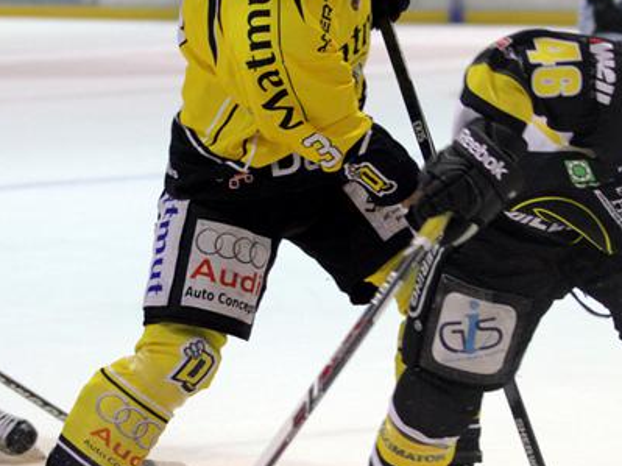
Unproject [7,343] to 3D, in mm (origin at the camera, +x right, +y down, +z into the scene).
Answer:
(-816, 297, 10947)

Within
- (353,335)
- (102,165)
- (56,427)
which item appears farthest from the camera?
(102,165)

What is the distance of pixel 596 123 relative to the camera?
6477mm

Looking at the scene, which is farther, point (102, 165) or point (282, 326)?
point (102, 165)

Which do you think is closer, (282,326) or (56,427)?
(56,427)

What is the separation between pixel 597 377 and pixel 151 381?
123 inches

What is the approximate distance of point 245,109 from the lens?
703cm

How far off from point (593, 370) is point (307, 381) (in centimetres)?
71

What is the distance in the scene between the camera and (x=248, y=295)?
23.5ft

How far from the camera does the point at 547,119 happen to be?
6482mm

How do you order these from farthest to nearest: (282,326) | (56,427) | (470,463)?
1. (282,326)
2. (56,427)
3. (470,463)

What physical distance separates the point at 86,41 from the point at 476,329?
24.8m

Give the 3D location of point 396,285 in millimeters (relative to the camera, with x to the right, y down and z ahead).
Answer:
(134, 83, 6382)

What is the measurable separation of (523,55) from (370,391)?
3.50 meters

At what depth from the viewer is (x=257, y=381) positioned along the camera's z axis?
10.1 m

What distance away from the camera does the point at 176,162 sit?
7.31 m

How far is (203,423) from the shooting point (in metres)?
9.41

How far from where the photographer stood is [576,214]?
6.71 metres

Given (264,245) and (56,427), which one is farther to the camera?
(56,427)

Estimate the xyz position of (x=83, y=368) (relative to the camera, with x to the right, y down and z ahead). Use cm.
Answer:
(-58, 35, 1041)

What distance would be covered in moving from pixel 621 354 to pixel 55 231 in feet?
14.8

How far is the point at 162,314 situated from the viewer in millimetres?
7090

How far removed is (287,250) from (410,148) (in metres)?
3.84
